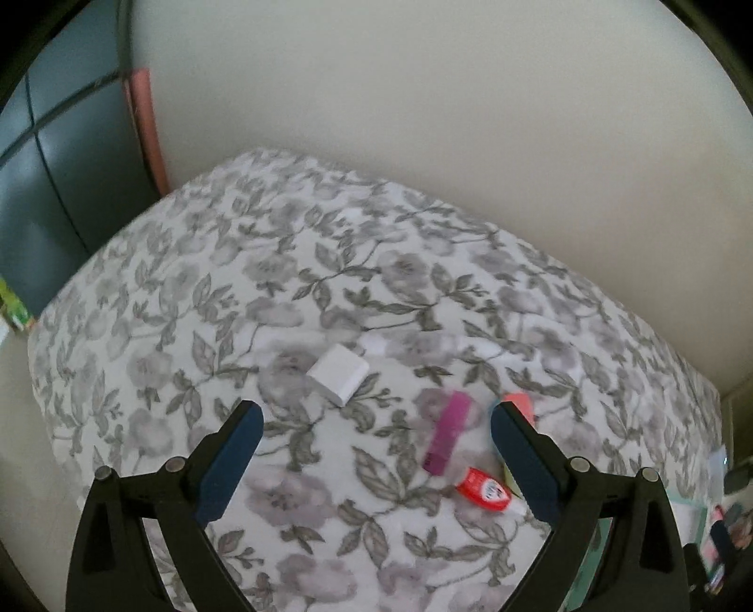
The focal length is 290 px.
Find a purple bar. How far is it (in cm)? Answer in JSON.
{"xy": [446, 439], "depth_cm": 23.3}
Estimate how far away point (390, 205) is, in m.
0.44
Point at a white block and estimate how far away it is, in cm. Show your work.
Pixel: (338, 373)
Opposite edges: (321, 356), (357, 388)
Size in pixels = √((357 - 321)² + (388 - 356)²) = 48 px
Physical size ≈ 4.3 cm
Depth = focal length × physical size / size in pixels = 290 × 4.3 / 48 = 26.0 cm
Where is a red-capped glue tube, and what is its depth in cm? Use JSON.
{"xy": [485, 490], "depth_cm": 19.8}
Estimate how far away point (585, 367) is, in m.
0.28
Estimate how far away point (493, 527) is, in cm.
19.3
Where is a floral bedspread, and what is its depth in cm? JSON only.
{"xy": [330, 283], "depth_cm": 33.4}
